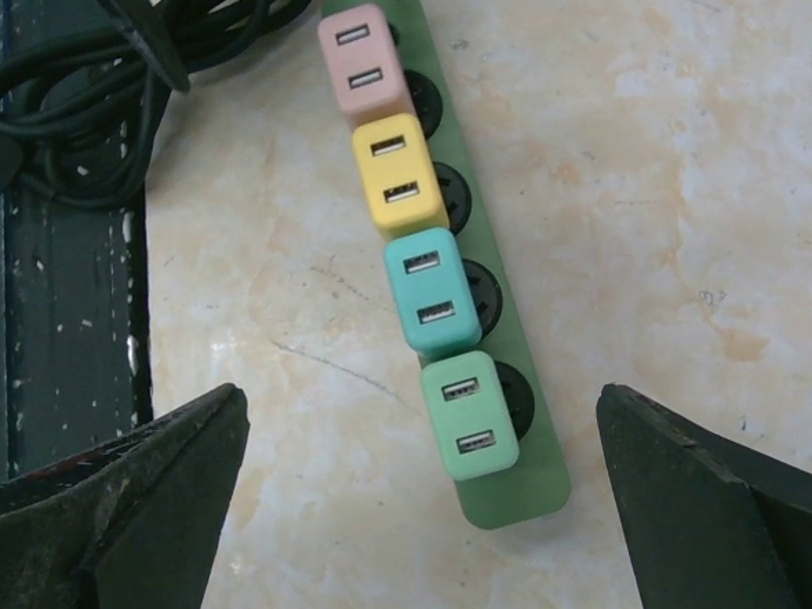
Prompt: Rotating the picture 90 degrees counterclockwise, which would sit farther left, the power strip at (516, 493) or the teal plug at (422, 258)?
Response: the teal plug

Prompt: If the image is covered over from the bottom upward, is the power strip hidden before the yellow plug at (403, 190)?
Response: yes

